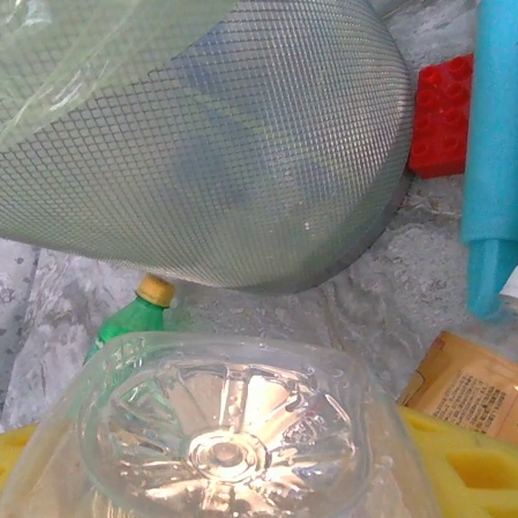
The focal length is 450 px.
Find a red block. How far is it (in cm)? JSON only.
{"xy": [442, 113], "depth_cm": 25.2}
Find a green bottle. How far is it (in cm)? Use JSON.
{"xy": [130, 321], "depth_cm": 37.9}
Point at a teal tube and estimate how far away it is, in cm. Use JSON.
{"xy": [504, 136], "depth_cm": 21.2}
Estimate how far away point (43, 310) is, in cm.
63.3
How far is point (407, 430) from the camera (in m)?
0.08
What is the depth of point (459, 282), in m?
0.24
